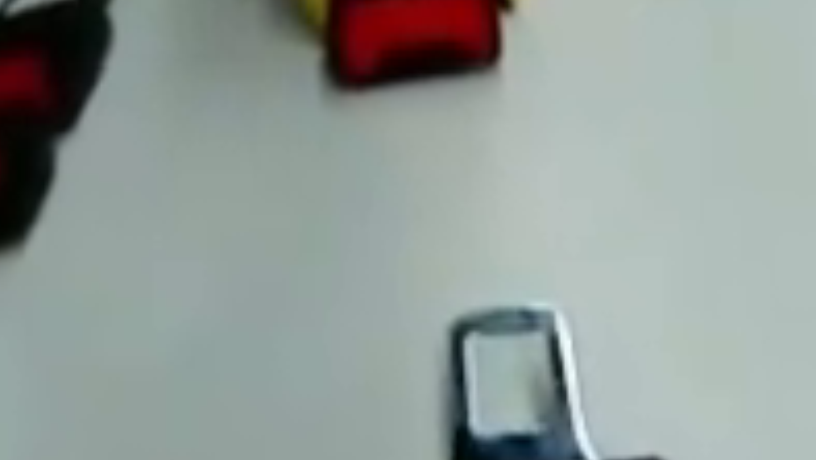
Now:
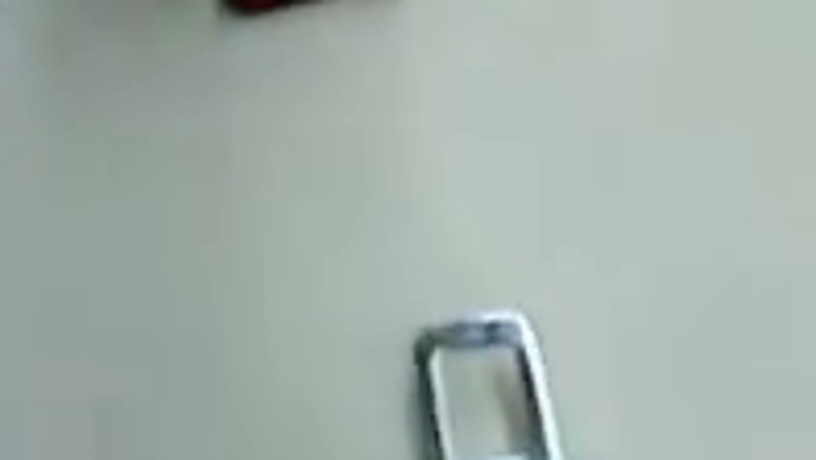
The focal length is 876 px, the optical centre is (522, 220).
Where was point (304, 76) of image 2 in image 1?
[394, 143]
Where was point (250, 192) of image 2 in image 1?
[326, 239]
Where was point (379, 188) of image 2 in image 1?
[449, 245]
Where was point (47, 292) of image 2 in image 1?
[118, 305]
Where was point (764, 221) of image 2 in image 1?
out of view
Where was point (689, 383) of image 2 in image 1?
[731, 447]
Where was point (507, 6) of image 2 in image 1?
[597, 96]
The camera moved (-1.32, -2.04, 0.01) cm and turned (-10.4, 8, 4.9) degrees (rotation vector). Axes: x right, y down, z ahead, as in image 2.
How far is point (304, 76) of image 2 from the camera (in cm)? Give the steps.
Same point in image 1: (394, 143)
Lens distortion: small
Corrected for the turn = (394, 143) rotated by (10.4, -8, -4.9) degrees = (245, -9)
Disparity in y = -9 - 76 = -85 px
Pixels from centre = -9 - 220 = -229 px
Depth = (focal length × move down - pixels from centre × move ahead) / disparity = (876 × (-2.04) - (-229) × 0.01) / (-85) = (-1787.04 - (-2.29)) / (-85) = -1784.75 / (-85) = 21.0 cm
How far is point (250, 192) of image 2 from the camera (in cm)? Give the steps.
Same point in image 1: (326, 239)
Lens distortion: too large to triangulate
Depth ≈ 19.5 cm
